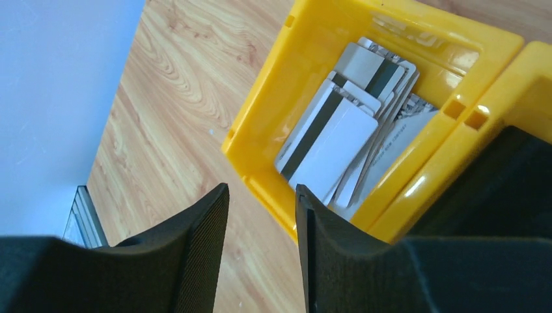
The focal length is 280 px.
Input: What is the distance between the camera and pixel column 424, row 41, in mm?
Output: Close to 158 mm.
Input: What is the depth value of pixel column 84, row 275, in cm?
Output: Depth: 4.3 cm.
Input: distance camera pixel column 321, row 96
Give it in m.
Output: Its depth is about 0.226 m.
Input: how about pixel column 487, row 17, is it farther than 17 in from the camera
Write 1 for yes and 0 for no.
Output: 0
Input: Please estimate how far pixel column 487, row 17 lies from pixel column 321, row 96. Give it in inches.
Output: roughly 4.6 in
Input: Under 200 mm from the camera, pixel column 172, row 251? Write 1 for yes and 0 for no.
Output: 1
